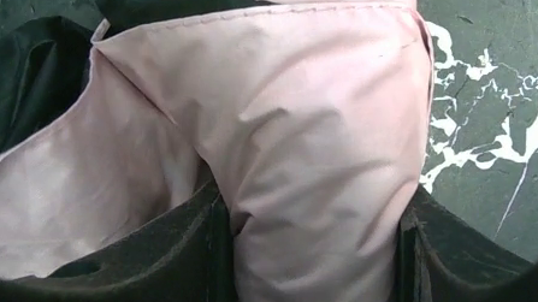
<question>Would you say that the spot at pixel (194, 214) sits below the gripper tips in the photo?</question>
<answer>Yes.</answer>
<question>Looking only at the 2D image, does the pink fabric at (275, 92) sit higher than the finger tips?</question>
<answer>Yes.</answer>
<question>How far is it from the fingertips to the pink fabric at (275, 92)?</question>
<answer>Around 6.1 centimeters to the pink fabric at (275, 92).</answer>
